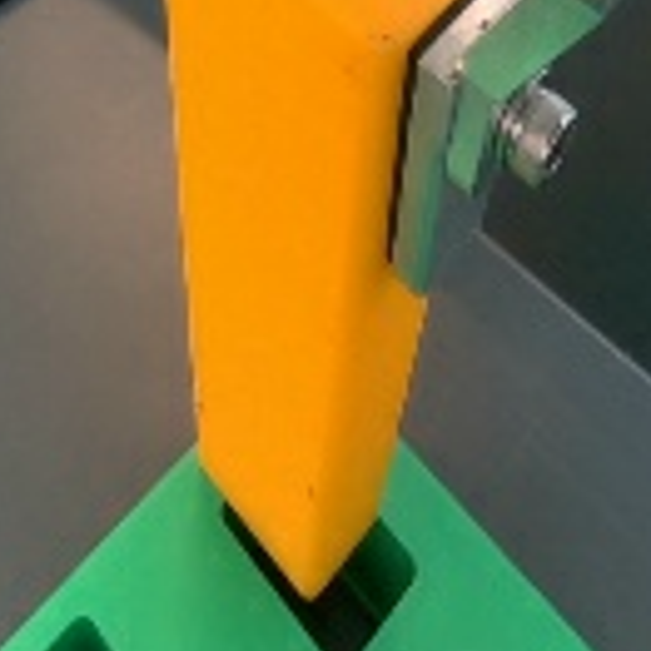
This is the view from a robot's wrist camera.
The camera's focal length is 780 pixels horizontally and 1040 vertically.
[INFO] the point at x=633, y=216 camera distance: 31.2 centimeters
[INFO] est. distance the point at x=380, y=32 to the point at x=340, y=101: 1.1 centimeters
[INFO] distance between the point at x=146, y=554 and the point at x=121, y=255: 13.7 centimeters
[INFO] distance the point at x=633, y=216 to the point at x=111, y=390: 21.2 centimeters
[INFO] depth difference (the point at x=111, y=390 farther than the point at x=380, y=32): 20.0 centimeters
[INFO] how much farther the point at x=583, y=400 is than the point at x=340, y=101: 21.0 centimeters
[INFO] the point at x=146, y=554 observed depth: 22.4 centimeters
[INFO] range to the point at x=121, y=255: 33.4 centimeters
